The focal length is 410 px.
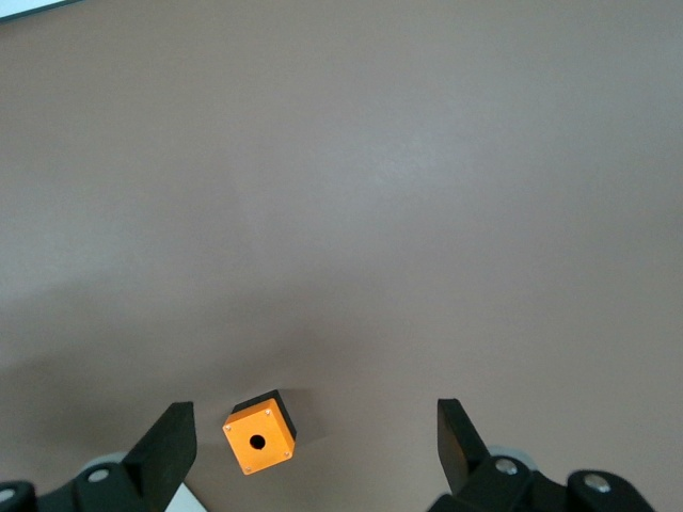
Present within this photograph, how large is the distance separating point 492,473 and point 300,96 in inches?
21.75

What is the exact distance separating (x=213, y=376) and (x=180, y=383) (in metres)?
0.052

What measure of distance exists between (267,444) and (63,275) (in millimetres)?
383

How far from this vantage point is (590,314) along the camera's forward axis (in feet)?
1.969

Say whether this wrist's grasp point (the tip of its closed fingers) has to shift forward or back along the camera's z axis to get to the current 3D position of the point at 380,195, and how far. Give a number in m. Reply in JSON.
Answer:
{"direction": "forward", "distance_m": 0.421}

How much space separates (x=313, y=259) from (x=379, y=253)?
0.312ft

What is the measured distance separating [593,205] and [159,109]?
62.8 cm

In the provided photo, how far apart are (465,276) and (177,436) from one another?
514 mm

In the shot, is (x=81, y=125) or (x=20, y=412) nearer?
(x=81, y=125)

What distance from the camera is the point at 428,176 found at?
581mm

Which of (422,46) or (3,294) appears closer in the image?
(422,46)

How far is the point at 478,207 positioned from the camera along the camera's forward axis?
1.920 ft

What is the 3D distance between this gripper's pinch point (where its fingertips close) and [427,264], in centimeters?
45.3

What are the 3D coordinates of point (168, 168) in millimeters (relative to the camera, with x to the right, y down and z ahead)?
(-249, -127, 582)

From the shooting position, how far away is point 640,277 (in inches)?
23.39

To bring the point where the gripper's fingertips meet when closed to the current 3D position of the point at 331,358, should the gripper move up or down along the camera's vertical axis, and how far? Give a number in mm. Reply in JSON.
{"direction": "down", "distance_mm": 90}

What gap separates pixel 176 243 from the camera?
23.34 inches

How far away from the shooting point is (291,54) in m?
0.565

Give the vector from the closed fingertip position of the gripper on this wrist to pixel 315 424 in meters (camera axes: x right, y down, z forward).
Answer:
(-0.032, 0.191, 0.456)

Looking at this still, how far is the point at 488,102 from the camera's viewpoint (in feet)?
1.871

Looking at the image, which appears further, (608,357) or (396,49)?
(608,357)

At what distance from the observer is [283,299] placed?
23.63 inches

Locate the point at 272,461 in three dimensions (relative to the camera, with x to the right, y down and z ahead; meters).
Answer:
(-0.097, 0.278, 0.559)

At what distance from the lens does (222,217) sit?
589 mm

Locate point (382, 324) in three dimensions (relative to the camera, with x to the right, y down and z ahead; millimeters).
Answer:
(56, 98, 604)
